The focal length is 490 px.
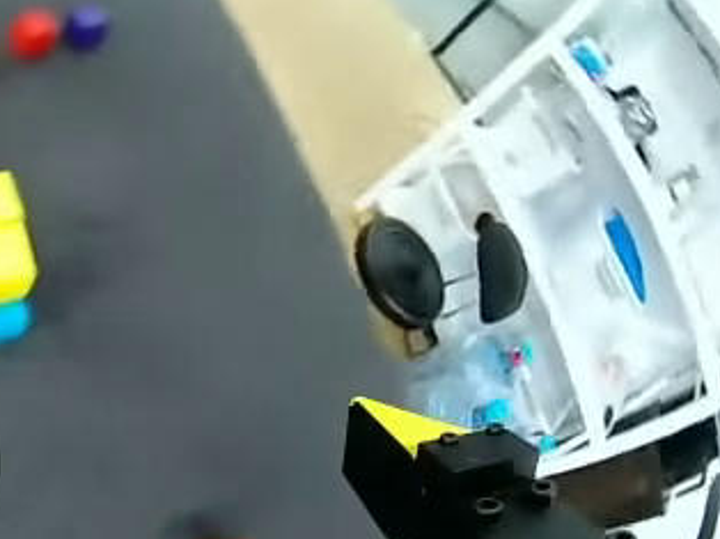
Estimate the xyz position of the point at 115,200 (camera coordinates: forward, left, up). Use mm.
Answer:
(346, 191, 55)

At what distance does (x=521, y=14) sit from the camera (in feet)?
9.686

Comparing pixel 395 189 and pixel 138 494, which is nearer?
pixel 138 494

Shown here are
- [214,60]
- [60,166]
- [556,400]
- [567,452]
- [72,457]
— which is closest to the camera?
[72,457]

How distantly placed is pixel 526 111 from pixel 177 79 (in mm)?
1197

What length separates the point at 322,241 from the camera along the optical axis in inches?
19.33

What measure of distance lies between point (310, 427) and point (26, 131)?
340 millimetres

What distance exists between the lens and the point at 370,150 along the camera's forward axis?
7.104 ft

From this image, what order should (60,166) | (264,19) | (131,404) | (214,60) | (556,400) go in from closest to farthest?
(131,404) → (60,166) → (214,60) → (556,400) → (264,19)

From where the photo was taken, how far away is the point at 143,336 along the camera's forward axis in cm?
31.8

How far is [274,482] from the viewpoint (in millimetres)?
343

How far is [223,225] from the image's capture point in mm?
412

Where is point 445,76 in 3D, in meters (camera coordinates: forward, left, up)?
(3.415, -0.721, 1.384)

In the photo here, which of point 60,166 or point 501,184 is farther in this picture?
point 501,184

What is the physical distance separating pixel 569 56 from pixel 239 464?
1382 millimetres

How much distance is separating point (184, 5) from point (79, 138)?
0.955ft

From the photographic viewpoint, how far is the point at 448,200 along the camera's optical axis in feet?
5.187

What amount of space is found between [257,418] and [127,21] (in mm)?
438

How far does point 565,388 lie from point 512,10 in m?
2.587

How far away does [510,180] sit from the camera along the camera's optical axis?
1.475m

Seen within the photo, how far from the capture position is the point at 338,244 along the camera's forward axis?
19.93 inches

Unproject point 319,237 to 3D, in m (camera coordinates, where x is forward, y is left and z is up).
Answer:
(0.490, 0.041, 0.032)

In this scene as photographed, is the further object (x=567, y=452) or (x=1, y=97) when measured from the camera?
(x=567, y=452)
